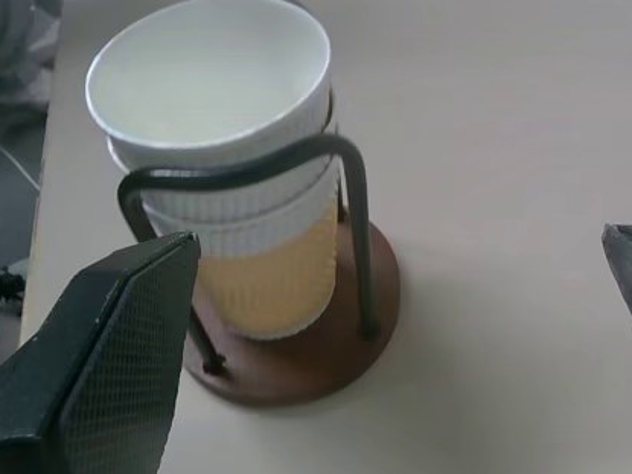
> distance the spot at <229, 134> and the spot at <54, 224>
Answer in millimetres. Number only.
181
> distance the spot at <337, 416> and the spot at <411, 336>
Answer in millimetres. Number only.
45
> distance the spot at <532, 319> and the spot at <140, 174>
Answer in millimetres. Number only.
168
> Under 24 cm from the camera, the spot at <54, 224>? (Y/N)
N
